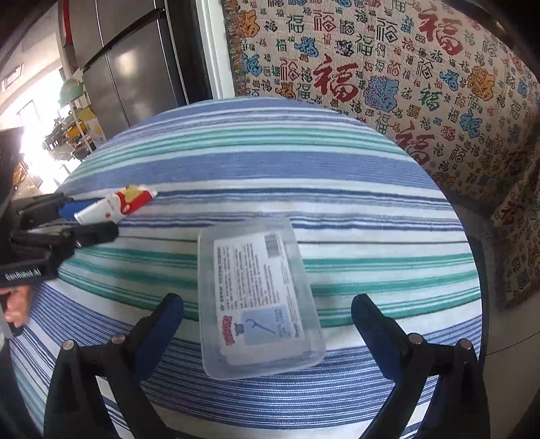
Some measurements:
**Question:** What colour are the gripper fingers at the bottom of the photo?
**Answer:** Black

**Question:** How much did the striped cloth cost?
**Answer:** I can't tell the price of the striped cloth from a photo.

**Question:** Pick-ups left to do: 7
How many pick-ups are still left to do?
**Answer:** 7 pick-ups

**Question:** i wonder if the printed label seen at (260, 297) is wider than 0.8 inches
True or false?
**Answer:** true

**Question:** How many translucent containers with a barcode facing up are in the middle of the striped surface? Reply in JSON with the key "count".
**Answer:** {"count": 1}

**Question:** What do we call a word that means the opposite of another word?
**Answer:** A word with the opposite meaning is called an antonym.

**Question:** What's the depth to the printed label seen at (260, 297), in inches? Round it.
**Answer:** 5

